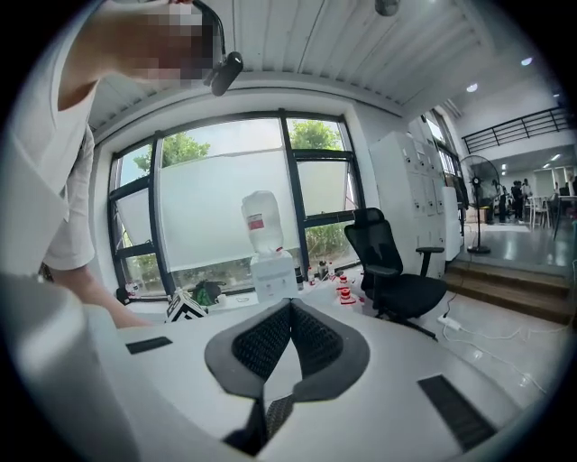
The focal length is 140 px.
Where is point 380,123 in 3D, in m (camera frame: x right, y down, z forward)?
(1.316, -1.613, 1.472)

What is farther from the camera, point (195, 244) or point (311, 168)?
point (311, 168)

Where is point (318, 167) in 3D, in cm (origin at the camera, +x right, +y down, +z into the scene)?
(34.6, -84.1, 165.1)

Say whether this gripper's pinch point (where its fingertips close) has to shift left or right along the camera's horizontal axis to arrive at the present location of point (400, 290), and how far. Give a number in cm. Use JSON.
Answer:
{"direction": "right", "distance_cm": 81.0}

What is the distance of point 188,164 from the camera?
1.302 meters

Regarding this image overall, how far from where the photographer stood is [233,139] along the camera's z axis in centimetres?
139.5

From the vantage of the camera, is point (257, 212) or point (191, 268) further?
point (191, 268)

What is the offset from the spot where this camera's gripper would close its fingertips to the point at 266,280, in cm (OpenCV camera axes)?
(-17.3, 28.7, 81.2)

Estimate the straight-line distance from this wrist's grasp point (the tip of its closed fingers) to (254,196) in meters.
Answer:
0.912

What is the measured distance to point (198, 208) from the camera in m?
1.360

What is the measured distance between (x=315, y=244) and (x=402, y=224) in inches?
40.18

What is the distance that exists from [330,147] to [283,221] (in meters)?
1.232

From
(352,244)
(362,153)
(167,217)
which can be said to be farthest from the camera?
(362,153)

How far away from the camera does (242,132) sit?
4.638ft

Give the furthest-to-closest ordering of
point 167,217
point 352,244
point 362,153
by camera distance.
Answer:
point 362,153, point 167,217, point 352,244

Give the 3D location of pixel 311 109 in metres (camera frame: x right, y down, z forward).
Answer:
(0.268, -1.686, 1.487)

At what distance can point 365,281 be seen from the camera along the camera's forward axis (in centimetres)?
101.4

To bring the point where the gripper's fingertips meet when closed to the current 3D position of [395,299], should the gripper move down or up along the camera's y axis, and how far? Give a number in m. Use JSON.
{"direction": "down", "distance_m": 0.392}

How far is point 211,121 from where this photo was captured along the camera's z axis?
4.234ft

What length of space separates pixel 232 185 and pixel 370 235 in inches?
60.97

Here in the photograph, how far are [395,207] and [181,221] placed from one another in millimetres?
2396

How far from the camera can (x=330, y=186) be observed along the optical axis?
1705 millimetres

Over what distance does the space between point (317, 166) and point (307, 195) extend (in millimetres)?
425

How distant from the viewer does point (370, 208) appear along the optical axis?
4.049ft

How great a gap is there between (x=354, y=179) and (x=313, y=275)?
1389 millimetres

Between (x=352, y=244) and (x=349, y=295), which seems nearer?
(x=349, y=295)

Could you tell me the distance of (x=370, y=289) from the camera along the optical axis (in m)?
0.976
